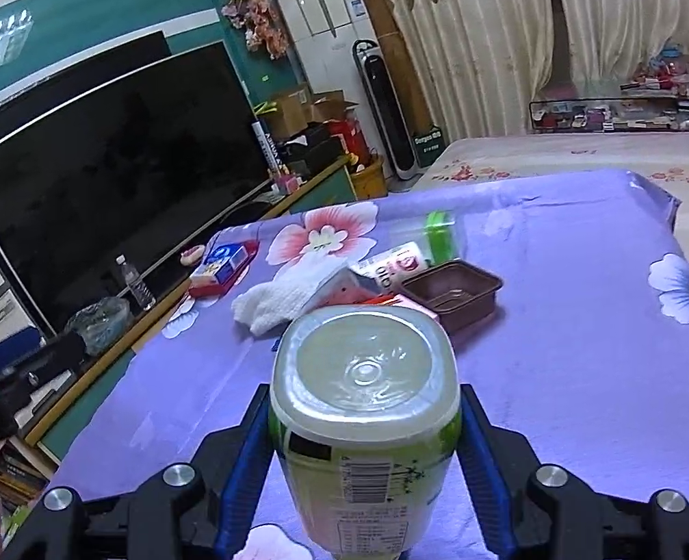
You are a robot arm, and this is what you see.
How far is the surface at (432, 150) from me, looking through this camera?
Maybe 2.70 meters.

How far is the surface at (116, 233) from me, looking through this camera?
Maybe 1.62 meters.

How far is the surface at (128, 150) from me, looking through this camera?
Maybe 1.63 meters.

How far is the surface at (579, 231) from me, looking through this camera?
Maybe 0.37 meters.

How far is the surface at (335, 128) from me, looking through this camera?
Maybe 2.39 meters.

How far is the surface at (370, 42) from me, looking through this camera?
Maybe 2.24 meters.

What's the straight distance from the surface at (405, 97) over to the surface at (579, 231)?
I get 2.55 meters.

